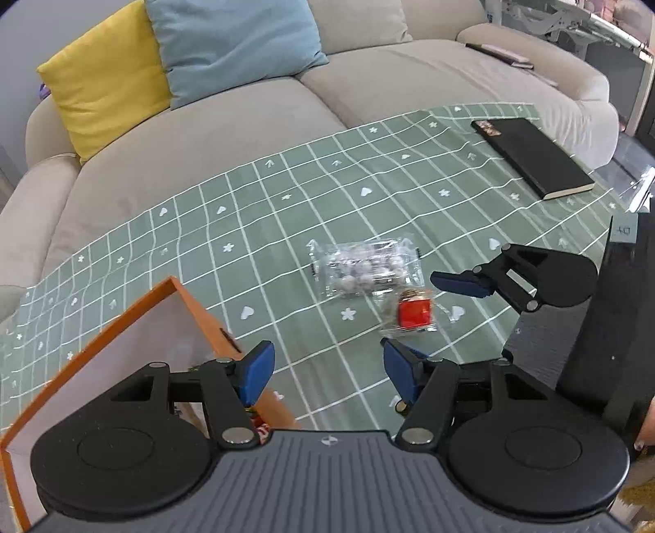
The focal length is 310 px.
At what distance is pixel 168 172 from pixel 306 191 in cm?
28.8

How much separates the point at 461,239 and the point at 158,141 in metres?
0.646

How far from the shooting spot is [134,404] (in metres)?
0.063

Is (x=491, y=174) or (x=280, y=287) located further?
(x=491, y=174)

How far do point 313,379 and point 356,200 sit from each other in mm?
229

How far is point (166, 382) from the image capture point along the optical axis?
0.079m

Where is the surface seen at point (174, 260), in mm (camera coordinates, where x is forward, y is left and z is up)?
(373, 207, 19)

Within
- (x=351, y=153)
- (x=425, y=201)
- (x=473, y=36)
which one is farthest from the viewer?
(x=473, y=36)

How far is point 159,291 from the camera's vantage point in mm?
197

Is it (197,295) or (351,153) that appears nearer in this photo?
(197,295)

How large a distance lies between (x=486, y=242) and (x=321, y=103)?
1.528 ft

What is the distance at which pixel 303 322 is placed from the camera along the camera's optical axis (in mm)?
299

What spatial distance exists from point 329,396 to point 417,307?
0.109 m

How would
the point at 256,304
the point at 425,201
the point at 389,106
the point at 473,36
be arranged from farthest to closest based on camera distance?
the point at 473,36, the point at 389,106, the point at 425,201, the point at 256,304

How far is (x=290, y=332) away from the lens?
0.963 feet

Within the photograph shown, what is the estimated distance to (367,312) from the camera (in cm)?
29.5

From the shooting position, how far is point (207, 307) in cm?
32.3

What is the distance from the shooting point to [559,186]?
1.131 ft

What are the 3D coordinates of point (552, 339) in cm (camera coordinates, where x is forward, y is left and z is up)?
(12.5, -11.6, -3.4)

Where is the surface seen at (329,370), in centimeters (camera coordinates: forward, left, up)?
(26.7, -0.1, -8.7)

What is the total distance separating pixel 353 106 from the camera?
541 millimetres

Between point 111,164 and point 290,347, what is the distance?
659 mm

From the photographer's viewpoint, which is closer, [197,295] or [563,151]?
[197,295]
